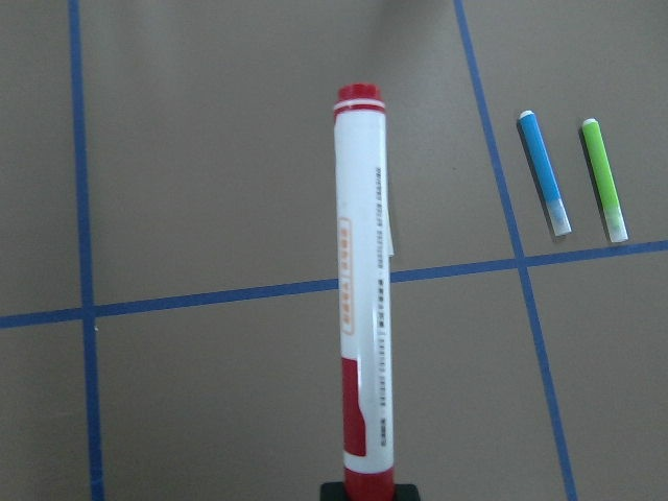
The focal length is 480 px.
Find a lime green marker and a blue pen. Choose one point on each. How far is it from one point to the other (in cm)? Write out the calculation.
Lime green marker: pixel (590, 125), depth ≈ 51.2 cm
Blue pen: pixel (527, 119), depth ≈ 50.8 cm
Offset across the image ≈ 6.8 cm
Depth offset = 51.2 - 50.8 = 0.4 cm
Total distance = sqrt(offset across the image^2 + depth offset^2) = sqrt(6.8^2 + 0.4^2) = 6.8 cm
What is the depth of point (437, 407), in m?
0.445
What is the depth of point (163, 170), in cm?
46.5
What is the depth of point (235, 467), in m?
0.415
